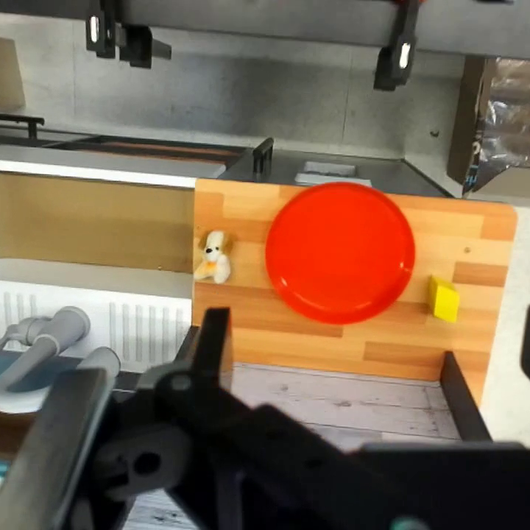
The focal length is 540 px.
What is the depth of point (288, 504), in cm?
8.0
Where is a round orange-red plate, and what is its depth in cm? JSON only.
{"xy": [340, 254], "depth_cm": 68.2}
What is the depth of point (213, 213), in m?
0.683
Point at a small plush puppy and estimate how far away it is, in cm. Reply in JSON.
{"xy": [214, 258], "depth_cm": 63.7}
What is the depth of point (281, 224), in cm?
66.5
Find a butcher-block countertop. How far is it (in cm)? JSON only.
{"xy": [274, 338], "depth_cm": 73.0}
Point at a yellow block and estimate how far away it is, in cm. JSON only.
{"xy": [444, 299], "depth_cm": 63.2}
